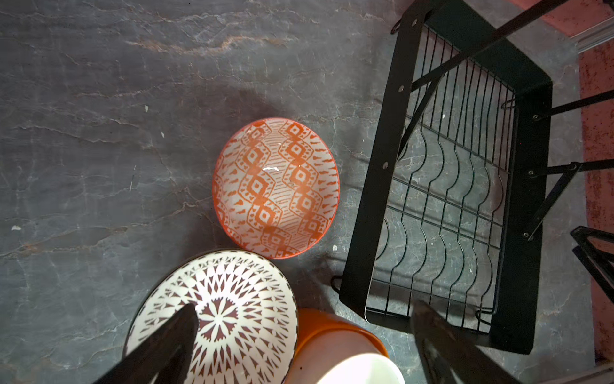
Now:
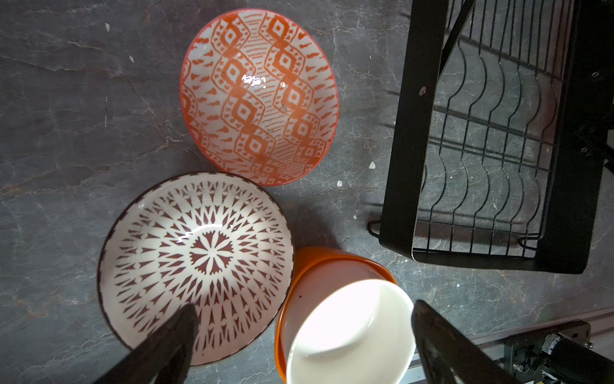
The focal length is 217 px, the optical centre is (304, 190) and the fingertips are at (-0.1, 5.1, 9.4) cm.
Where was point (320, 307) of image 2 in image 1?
[321, 381]
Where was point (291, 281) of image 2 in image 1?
[294, 353]
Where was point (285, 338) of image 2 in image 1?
out of view
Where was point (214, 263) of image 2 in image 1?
[219, 330]
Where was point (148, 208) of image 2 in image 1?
[173, 282]
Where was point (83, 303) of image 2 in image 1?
[75, 368]
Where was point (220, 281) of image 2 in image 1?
[224, 348]
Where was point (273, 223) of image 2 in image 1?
[280, 294]
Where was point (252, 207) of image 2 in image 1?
[260, 277]
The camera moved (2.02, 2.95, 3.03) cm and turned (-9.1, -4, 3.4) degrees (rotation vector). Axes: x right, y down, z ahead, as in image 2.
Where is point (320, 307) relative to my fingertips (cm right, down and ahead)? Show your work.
Match in image 1: (321, 381)
Lens distortion: small
With the camera's turn undone = (321, 381) rotated by (9.1, 4, -3.4) degrees = (343, 327)
Disparity in x = 343 - 320 = 23 px
Pixels from centre = 343 - 304 = 39 px
Depth = (focal length × move right - pixels from centre × move ahead) / disparity = (217 × 2.02 - 39 × 3.03) / 23 = (438.34 - 118.17) / 23 = 320.17 / 23 = 13.9 cm
Right of the camera ≈ 1.0 cm
Down from the camera ≈ 7.0 cm
Offset = (right, down, depth) - fingertips = (1.0, 7.0, 13.9) - (-0.1, 5.1, 9.4) = (1.1, 1.9, 4.5) cm
Between the fingers? no
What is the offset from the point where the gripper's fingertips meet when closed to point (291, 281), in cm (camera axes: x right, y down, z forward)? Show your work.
Match in image 1: (294, 353)
Lens distortion: small
With the camera's turn undone = (294, 353) rotated by (9.1, 4, -3.4) degrees = (317, 304)
Disparity in x = 317 - 291 = 26 px
Pixels from centre = 317 - 304 = 13 px
Depth = (focal length × move right - pixels from centre × move ahead) / disparity = (217 × 2.02 - 13 × 3.03) / 26 = (438.34 - 39.39) / 26 = 398.95 / 26 = 15.3 cm
Right of the camera ≈ -0.9 cm
Down from the camera ≈ 6.0 cm
Offset = (right, down, depth) - fingertips = (-0.9, 6.0, 15.3) - (-0.1, 5.1, 9.4) = (-0.8, 0.9, 5.9) cm
Between the fingers? no
